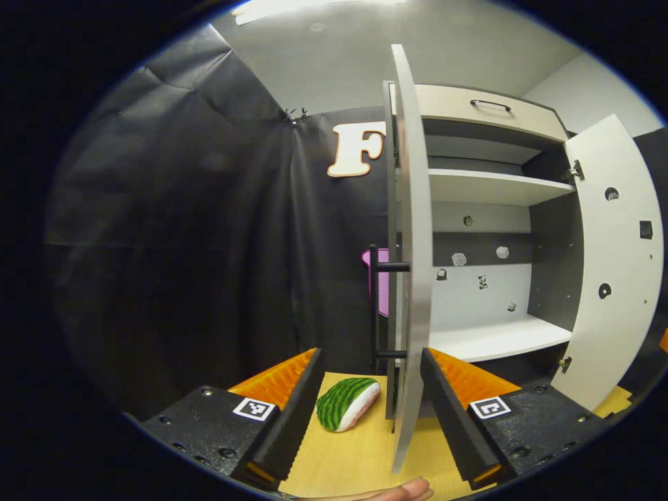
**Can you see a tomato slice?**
No

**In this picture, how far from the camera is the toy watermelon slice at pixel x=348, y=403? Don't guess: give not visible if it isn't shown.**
About 24.1 cm

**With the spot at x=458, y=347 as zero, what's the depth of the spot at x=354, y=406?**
About 3.1 cm

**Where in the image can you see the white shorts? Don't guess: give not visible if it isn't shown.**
not visible

